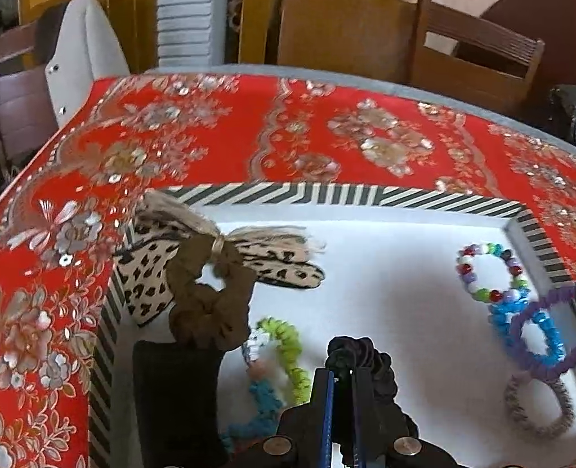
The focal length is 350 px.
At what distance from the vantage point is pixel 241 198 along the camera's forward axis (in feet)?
0.835

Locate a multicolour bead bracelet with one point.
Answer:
(490, 271)

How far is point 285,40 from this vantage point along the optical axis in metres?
0.883

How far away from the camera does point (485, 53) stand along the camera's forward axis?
83.0 cm

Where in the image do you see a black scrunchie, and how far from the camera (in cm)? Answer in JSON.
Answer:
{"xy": [378, 361], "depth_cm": 11.5}

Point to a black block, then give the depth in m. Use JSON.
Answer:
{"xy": [174, 400], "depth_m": 0.142}

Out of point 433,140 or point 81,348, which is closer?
point 81,348

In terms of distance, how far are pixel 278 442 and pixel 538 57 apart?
109.8 cm

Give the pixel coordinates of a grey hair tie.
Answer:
(540, 407)

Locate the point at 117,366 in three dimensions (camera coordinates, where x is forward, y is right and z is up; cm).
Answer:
(16.9, -9.9, -6.9)

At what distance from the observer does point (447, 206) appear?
0.272 meters

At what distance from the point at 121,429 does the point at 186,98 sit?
1.356 feet

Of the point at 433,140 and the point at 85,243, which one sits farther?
the point at 433,140

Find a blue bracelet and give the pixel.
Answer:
(530,328)

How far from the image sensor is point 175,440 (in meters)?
0.127

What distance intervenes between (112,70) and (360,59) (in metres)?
0.654

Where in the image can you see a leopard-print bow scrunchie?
[209,277]

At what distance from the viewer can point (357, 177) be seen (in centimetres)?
33.1

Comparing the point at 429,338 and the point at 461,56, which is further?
the point at 461,56

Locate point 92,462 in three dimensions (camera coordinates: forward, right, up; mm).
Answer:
(114, -96, -96)

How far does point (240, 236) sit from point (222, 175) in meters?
0.114

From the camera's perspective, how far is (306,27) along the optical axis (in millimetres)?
847

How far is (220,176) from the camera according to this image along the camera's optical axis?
318 mm
